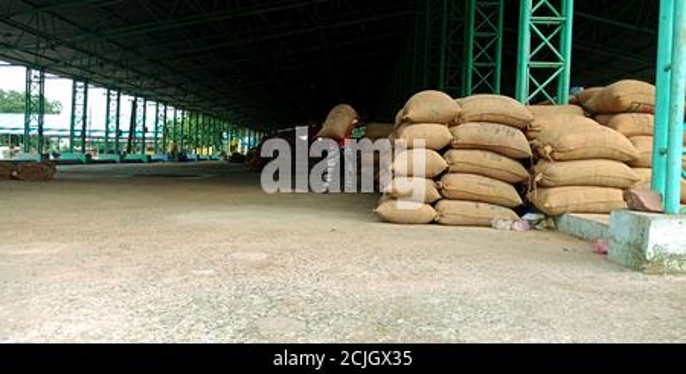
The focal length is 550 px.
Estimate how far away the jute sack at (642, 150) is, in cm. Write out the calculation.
Edges: (641, 135), (641, 167)
Real span ≈ 35.1 cm
Span in the image = 167 - 135 = 32 px
Depth = focal length × real span / span in the image = 550 × 35.1 / 32 = 603.3 cm
